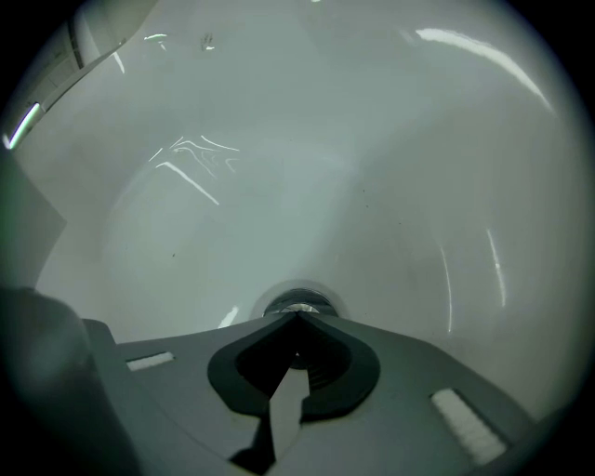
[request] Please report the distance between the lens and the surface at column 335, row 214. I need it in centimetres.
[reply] 15.5 cm.
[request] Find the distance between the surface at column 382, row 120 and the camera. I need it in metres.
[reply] 0.132 m.
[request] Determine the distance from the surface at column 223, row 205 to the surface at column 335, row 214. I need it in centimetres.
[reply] 15.5 cm.
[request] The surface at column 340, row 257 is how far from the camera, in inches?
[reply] 5.9 in.
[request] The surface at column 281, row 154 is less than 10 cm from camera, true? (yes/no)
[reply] No.
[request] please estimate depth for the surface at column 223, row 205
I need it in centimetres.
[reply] 18.7 cm.
